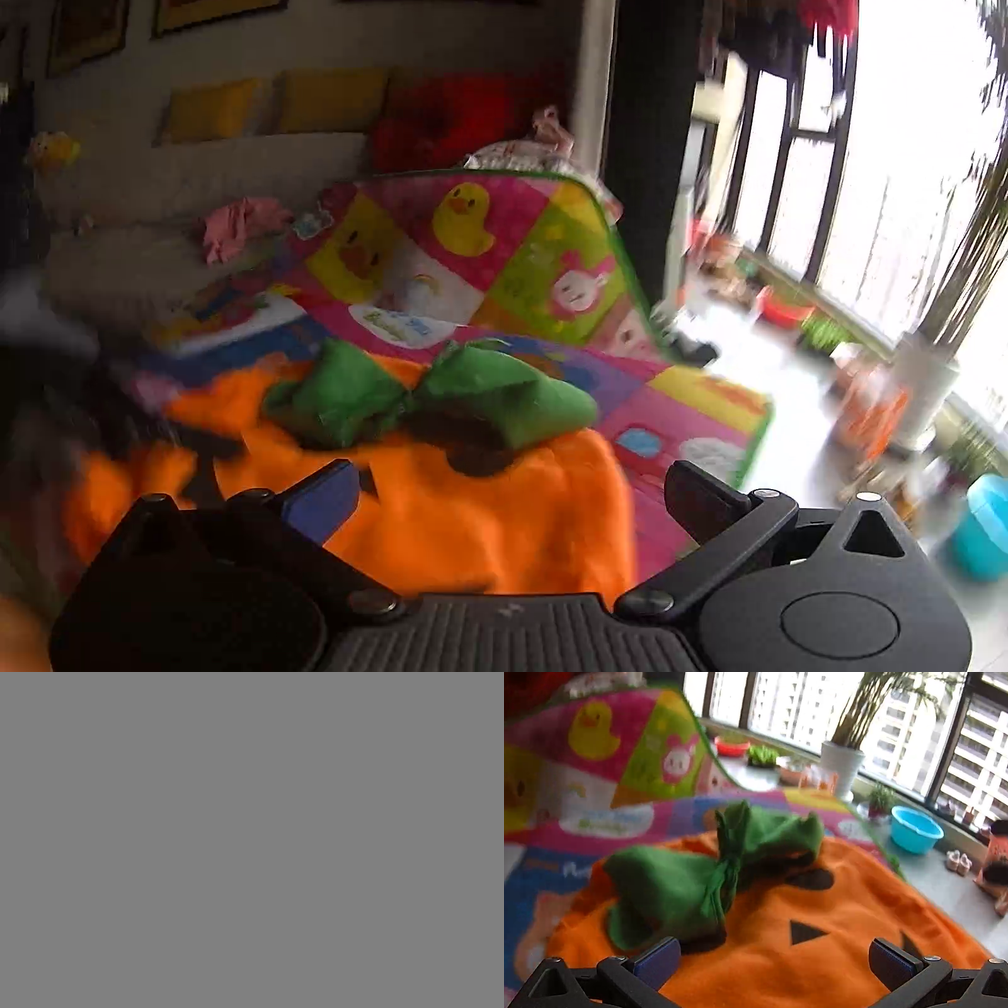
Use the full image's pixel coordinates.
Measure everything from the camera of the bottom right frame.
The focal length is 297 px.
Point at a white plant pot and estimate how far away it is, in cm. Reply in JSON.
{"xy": [840, 766], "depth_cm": 179.4}
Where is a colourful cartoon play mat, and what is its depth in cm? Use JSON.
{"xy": [556, 806], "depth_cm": 48.4}
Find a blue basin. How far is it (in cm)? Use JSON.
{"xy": [915, 835], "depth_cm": 157.9}
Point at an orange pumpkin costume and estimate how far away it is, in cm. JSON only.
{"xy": [773, 944], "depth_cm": 22.8}
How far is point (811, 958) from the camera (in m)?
0.22
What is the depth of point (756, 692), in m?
2.53
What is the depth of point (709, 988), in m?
0.20
